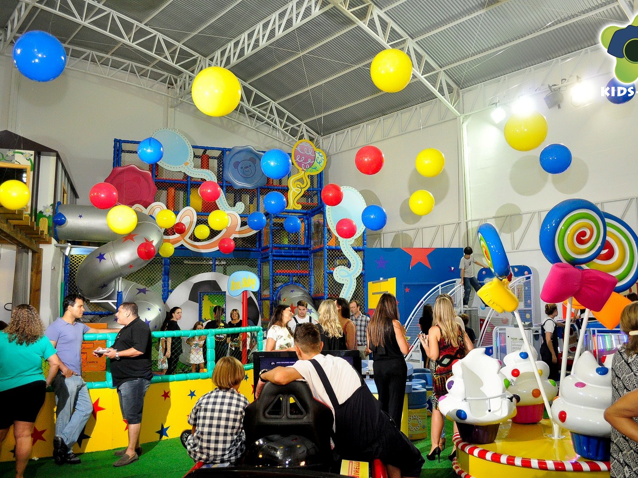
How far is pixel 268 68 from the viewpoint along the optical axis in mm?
14453

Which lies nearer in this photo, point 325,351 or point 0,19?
point 325,351

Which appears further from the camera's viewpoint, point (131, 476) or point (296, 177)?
point (296, 177)

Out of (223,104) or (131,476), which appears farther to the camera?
(223,104)

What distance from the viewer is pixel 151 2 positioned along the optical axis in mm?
12090

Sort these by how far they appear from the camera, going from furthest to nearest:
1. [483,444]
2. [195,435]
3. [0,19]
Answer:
[0,19]
[483,444]
[195,435]

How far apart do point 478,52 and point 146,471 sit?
1072 centimetres

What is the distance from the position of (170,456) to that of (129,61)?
12.0 metres

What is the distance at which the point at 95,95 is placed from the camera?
48.1 ft

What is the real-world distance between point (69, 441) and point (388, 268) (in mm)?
8104

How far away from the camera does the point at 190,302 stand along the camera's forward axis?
1358 centimetres

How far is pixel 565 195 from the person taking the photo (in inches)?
446

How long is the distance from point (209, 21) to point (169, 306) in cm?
667

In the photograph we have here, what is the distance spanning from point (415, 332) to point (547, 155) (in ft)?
13.8

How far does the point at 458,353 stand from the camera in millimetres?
4678

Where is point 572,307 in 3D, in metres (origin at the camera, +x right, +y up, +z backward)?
(2.83, -0.76, -6.11)

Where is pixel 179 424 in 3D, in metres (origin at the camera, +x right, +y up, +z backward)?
(-1.48, -1.97, -5.93)

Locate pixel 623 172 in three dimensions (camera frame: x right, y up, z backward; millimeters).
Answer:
(5814, 1271, -10416)

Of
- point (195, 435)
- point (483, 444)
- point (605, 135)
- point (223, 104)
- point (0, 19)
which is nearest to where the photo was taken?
point (195, 435)

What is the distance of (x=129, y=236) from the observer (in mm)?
9965

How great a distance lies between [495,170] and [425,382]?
7621 millimetres

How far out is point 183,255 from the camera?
1413 centimetres

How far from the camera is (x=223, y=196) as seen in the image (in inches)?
549
